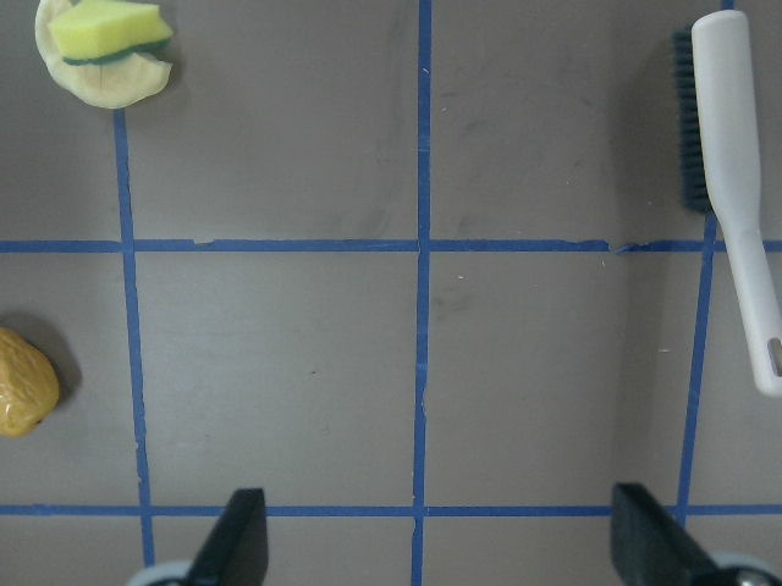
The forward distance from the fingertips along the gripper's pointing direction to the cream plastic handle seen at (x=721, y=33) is 25.2cm.
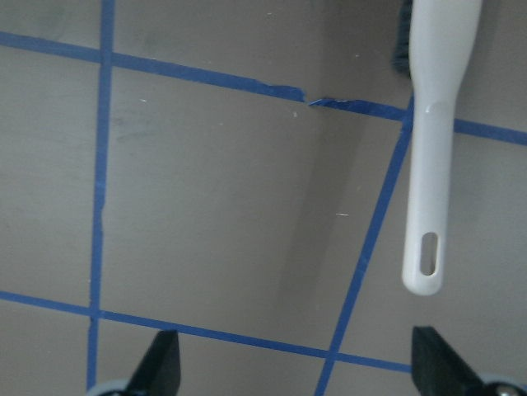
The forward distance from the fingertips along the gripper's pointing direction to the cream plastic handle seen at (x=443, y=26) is 7.7cm.
